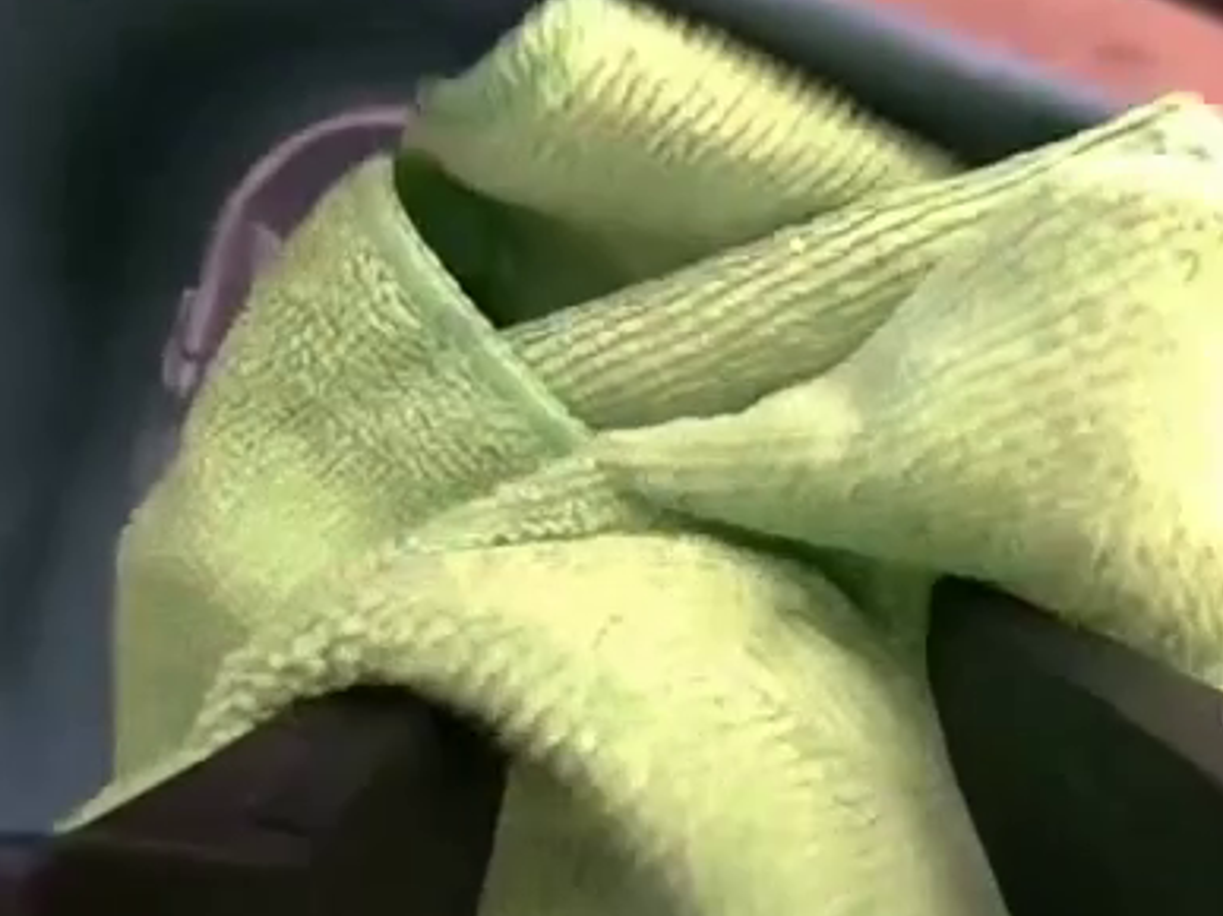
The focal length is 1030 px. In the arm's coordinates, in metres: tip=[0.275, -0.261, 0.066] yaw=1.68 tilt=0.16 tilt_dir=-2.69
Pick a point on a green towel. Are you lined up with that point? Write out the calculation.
Green towel: at (690, 367)
Spot straight below the gripper: (741, 618)
Error right in the picture ~ -0.005 m
Error up in the picture ~ 0.028 m
Picture right, in the arm's axes = (cos(yaw), sin(yaw)) = (cos(1.68), sin(1.68)) = (-0.109, 0.994)
Picture up, in the arm's axes = (-sin(yaw), cos(yaw)) = (-0.994, -0.109)
Move = error right * picture right + error up * picture up = -0.005 * (-0.109, 0.994) + 0.028 * (-0.994, -0.109) = (-0.027, -0.008) m
New position = tip + move = (0.275, -0.261) + (-0.027, -0.008) = (0.248, -0.269) m
Distance to move = sqrt((-0.027)**2 + (-0.008)**2) = 0.028 m
Lined up (within 0.02 m)? 0.028 >= 0.02, so no
